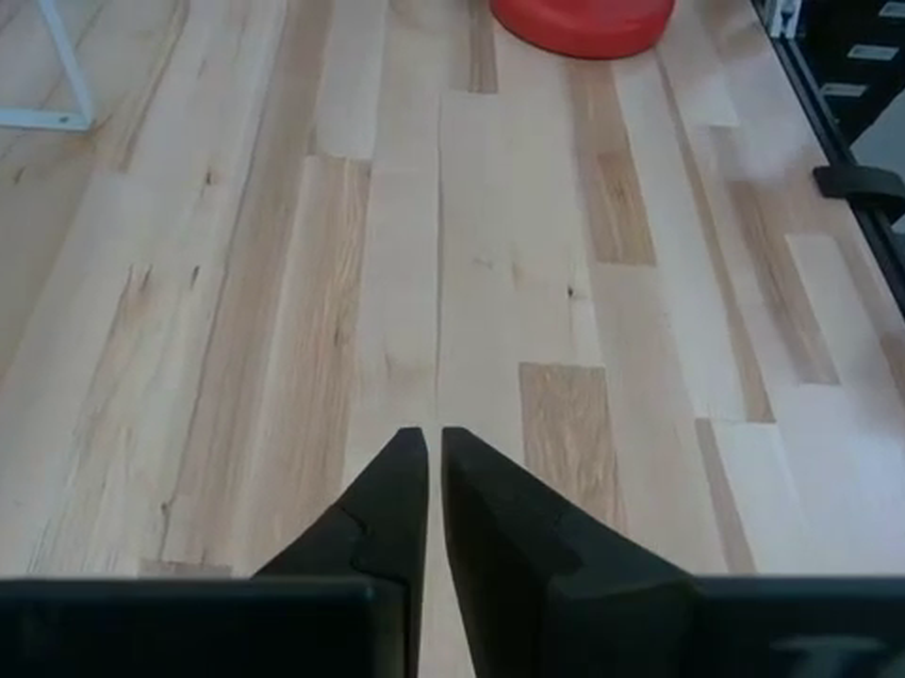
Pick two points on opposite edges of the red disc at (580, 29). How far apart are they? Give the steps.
Physical size ≈ 12.2 cm
Edge pixels: (508, 29), (662, 29)
Size in pixels = 662 - 508 = 154 px
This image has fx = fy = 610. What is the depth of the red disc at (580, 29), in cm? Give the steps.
Distance = focal length × physical size / size in pixels = 610 × 12.2 / 154 = 48.3 cm
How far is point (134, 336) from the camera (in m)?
0.325
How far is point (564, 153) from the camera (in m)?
0.419
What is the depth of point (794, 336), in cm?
34.7
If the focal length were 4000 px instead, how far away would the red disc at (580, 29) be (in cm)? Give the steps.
Distance = focal length × physical size / size in pixels = 4000 × 12.2 / 154 = 316.9 cm
